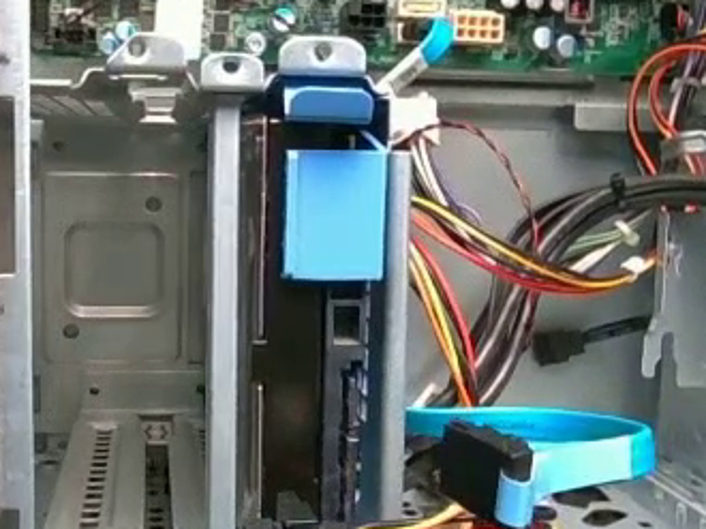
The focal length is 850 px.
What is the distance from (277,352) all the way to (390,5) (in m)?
0.175

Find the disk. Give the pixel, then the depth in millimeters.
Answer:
(321, 348), 179 millimeters

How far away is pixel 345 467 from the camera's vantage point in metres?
0.184

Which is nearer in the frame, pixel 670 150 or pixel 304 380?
pixel 304 380

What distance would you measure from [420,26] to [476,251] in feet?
0.287

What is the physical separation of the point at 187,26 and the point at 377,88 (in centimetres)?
9.0

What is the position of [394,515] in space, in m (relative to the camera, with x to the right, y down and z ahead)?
(0.009, 0.056, 0.194)

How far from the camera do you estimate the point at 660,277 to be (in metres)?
0.299

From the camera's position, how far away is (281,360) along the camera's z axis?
177 mm

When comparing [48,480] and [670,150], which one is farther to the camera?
[670,150]

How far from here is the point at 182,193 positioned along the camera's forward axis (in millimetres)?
315

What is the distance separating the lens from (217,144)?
0.168 meters

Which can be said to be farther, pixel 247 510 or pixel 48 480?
pixel 48 480

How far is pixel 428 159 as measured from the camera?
1.023 feet

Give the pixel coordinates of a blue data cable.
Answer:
(565, 450)

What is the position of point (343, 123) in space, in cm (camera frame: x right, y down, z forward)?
(-0.2, -2.8, 16.6)

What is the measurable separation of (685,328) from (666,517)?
0.207ft

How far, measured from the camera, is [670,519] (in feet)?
0.961

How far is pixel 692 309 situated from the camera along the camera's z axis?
306 mm
